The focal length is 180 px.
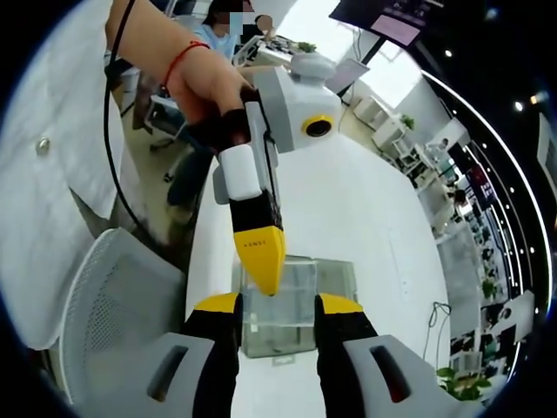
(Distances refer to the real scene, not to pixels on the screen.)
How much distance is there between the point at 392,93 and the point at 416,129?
1.272 m

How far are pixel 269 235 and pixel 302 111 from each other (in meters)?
0.093

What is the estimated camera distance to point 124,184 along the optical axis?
20.5 centimetres

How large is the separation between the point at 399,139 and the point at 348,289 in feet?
12.038

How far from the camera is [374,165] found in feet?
2.581

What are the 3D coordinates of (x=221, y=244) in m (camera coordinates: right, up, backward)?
(-0.096, -0.051, -0.293)

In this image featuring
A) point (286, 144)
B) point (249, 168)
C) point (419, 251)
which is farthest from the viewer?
point (419, 251)

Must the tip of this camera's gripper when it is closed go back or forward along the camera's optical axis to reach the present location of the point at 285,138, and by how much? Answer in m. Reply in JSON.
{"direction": "forward", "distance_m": 0.024}

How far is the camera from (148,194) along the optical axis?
93.2cm

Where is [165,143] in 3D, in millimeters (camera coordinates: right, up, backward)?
(-831, 514, -1098)

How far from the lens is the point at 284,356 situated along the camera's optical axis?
20.0 centimetres

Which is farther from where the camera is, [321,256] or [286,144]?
[321,256]

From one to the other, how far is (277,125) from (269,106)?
0.021 meters

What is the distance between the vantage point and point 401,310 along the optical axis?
0.401m

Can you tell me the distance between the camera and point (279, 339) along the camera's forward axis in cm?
24.9

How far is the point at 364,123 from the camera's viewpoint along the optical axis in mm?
3940

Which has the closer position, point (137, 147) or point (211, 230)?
point (211, 230)

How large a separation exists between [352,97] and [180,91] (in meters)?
5.158

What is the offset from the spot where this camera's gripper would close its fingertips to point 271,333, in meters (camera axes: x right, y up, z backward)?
(-0.015, -0.131, -0.124)

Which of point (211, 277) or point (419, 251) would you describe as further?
point (419, 251)

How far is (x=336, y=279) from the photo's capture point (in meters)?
0.327

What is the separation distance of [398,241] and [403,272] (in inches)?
4.53

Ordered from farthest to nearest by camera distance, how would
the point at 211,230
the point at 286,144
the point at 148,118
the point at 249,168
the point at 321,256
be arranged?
the point at 148,118, the point at 321,256, the point at 211,230, the point at 286,144, the point at 249,168

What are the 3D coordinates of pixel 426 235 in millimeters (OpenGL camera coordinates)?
(772, -117, -739)

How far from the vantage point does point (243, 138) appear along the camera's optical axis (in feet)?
0.337

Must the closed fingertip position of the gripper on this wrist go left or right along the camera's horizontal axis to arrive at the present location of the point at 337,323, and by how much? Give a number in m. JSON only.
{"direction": "right", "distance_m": 0.022}

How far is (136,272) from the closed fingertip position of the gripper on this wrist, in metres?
0.147
